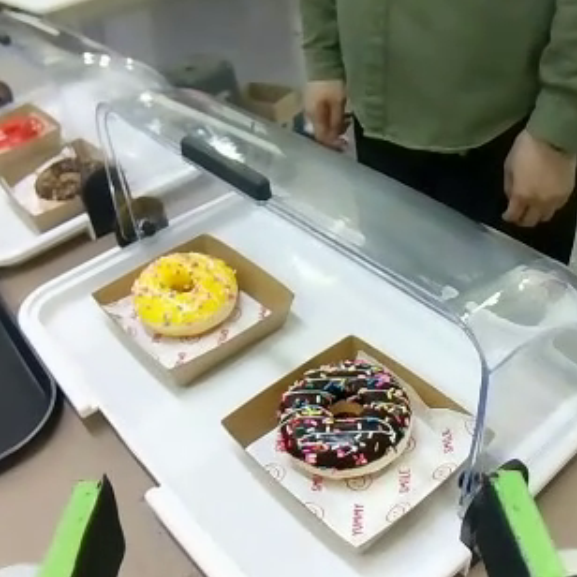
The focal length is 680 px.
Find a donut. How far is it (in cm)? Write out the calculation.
Position in the image: (347, 413)
Edges: (280, 418), (411, 418)
Span in the image = 411 - 280 = 131 px
True span ≈ 9.0 cm
Distance = focal length × true span / span in the image = 680 × 9.0 / 131 = 46.7 cm
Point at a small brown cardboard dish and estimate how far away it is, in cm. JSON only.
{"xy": [47, 141], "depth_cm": 88.4}
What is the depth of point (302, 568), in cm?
40.4
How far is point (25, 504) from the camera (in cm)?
45.0
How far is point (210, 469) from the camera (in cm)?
47.1
